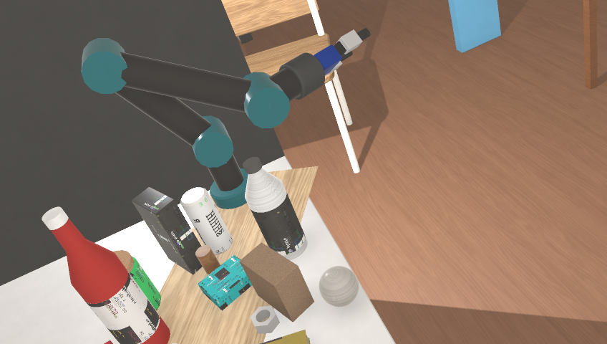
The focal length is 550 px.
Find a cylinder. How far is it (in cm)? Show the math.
Pixel: (207, 259)
Endpoints: (200, 247), (214, 269)
Size in the image = √((214 - 200)² + (269 - 247)²) = 26 px
True size ≈ 4.9 cm
Distance from the camera = focal length · true size / size in the image = 550 · 4.9 / 26 = 103.7 cm
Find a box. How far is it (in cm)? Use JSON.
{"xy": [225, 283], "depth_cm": 96.7}
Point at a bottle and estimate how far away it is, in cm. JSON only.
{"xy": [107, 286], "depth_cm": 82.9}
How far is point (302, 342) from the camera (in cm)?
82.5
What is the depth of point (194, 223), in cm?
103.4
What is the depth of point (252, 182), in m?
0.924
